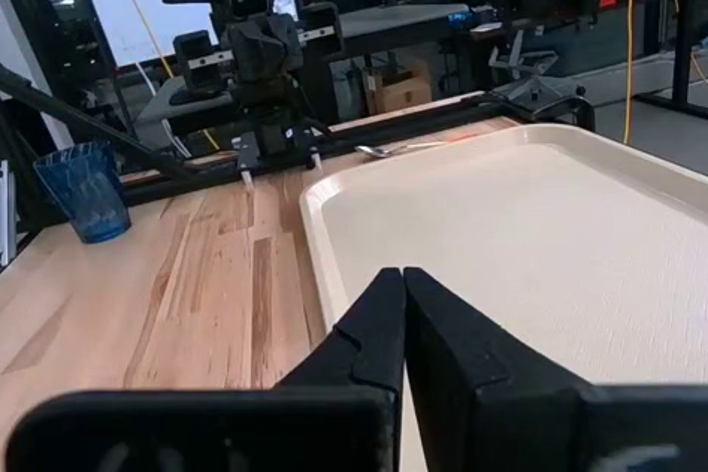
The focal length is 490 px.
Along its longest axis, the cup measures 12.2 cm.
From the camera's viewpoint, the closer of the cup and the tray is the tray.
